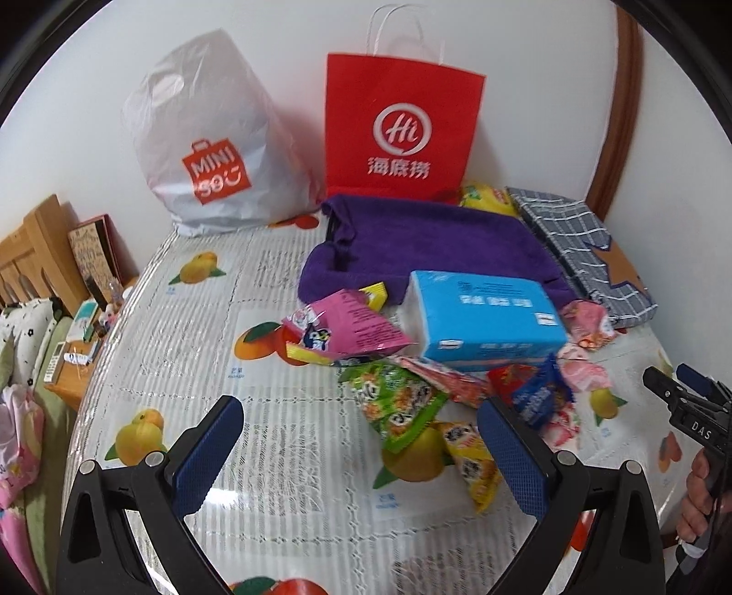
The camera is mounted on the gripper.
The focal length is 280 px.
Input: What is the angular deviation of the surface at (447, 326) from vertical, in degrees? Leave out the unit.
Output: 83
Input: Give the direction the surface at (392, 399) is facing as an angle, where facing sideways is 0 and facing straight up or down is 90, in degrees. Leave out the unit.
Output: 32
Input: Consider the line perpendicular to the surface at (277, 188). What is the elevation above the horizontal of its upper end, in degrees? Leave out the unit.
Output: 4
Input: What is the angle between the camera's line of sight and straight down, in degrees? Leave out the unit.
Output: 46
